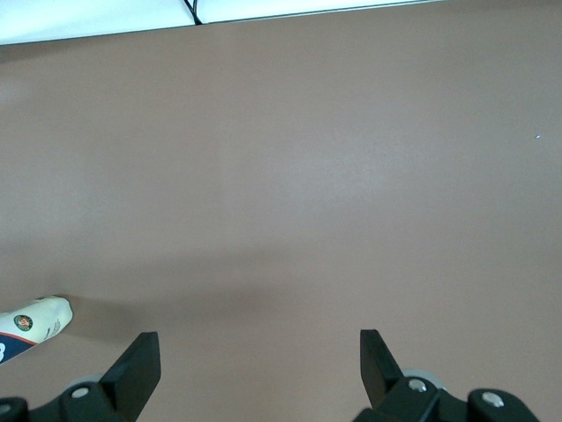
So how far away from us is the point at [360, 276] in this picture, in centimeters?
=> 63.4 centimeters or so.
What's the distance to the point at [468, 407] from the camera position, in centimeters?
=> About 9.8 centimeters from the camera.
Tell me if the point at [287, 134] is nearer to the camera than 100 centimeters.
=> yes
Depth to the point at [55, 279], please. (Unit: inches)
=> Depth: 25.7 inches.
